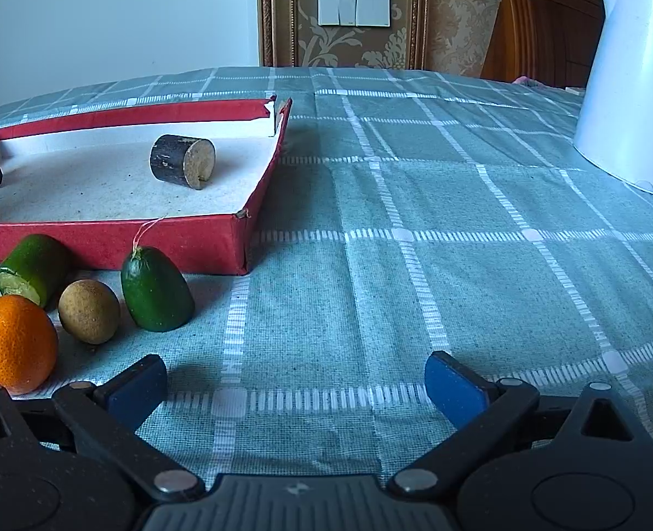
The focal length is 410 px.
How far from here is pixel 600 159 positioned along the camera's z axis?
351 mm

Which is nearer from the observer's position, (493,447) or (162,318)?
(493,447)

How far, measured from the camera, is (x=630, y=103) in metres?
0.302

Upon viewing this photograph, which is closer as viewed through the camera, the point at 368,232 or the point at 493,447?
the point at 493,447

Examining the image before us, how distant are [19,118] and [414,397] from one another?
0.606 meters

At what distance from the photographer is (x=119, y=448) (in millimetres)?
61

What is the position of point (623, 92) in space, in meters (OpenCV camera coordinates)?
(0.303, -0.170, 0.304)

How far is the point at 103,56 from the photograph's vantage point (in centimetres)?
71.3

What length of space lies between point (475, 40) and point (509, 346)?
3.551 feet

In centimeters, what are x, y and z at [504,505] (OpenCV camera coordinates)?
(2.7, 3.5, 4.9)

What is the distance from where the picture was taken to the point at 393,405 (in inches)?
5.70

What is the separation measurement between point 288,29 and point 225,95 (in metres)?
0.417

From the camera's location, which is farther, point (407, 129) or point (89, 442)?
point (407, 129)

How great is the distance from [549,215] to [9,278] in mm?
334

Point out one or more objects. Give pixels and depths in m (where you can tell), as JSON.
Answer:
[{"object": "brown round fruit", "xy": [89, 310], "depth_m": 0.148}, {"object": "dark cut cylinder", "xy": [183, 162], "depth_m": 0.244}, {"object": "green tapered fruit", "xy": [154, 288], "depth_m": 0.156}, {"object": "white kettle", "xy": [651, 82]}, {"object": "shallow red-walled box", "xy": [81, 238], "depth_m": 0.178}]

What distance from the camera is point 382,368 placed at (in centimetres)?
15.8

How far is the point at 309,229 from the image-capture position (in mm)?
233

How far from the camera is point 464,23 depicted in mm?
924
